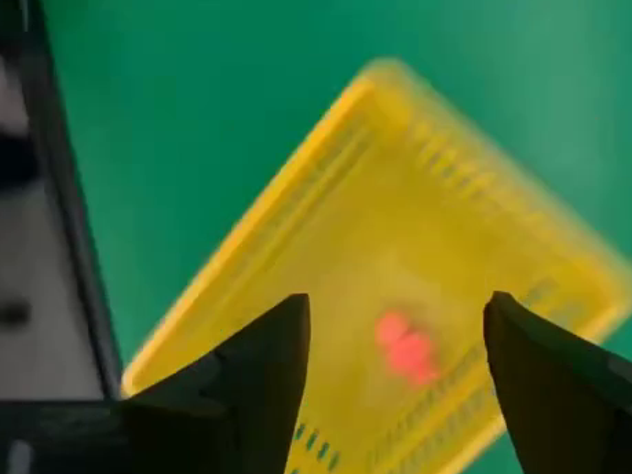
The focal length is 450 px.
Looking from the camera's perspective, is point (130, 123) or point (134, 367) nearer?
point (134, 367)

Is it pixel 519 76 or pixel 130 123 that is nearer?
pixel 519 76

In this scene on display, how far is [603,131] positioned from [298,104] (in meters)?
0.127

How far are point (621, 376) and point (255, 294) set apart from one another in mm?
162

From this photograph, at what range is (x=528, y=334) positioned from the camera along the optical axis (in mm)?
80

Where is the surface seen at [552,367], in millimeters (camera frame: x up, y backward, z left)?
(-22, -71, -39)

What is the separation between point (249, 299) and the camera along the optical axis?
8.14 inches

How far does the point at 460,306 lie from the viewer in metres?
0.186

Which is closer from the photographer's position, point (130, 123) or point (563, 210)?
point (563, 210)

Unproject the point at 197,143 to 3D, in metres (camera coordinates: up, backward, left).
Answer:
(0.042, -0.209, 0.053)

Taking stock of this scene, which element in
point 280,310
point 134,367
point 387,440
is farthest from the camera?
point 387,440

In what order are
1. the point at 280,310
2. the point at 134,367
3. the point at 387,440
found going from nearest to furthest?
the point at 280,310 < the point at 134,367 < the point at 387,440

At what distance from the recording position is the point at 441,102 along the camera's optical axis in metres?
0.182

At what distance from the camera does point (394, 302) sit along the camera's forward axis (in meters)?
0.191

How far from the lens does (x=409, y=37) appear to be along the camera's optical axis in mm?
184

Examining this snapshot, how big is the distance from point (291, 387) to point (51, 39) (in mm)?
216

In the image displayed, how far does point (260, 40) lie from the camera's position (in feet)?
0.651

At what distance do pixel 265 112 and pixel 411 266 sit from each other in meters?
0.093

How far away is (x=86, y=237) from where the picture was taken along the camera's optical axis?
22.3 centimetres

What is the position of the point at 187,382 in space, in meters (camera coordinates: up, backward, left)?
(-0.021, -0.065, 0.018)

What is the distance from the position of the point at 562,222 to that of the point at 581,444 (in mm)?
132

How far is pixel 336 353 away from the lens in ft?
0.656
